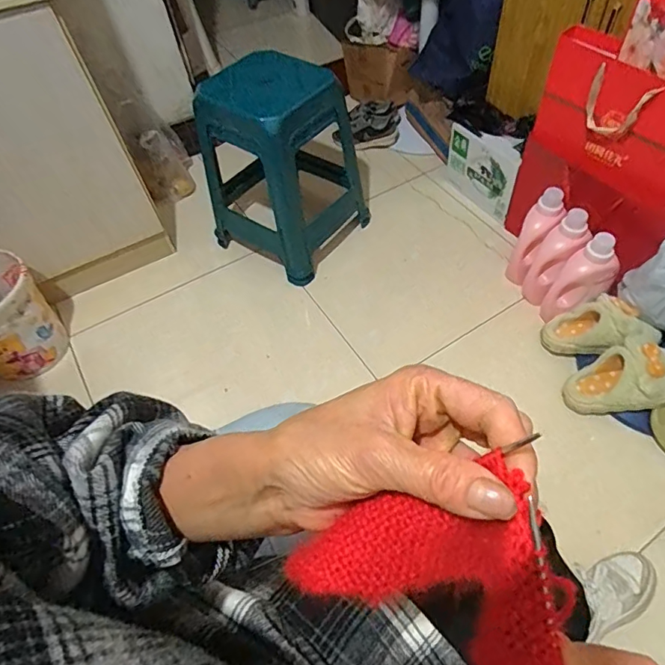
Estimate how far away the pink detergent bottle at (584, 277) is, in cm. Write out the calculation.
Edge pixels: (540, 317), (615, 250)
Physical size ≈ 24.4 cm
Size in the image = √((615 − 540)² + (317 − 250)²) = 101 px
Focal length ≈ 480 px
Distance = focal length × physical size / size in the image = 480 × 24.4 / 101 = 116.0 cm
